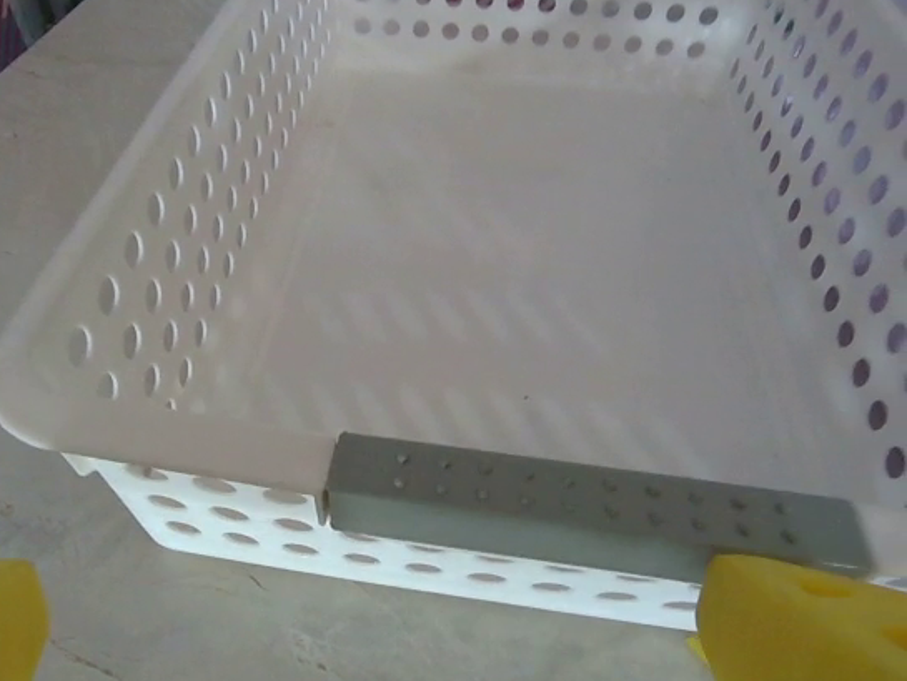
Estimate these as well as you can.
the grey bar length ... 8 cm
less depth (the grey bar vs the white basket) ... The grey bar
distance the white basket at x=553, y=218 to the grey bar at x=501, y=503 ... 19 cm
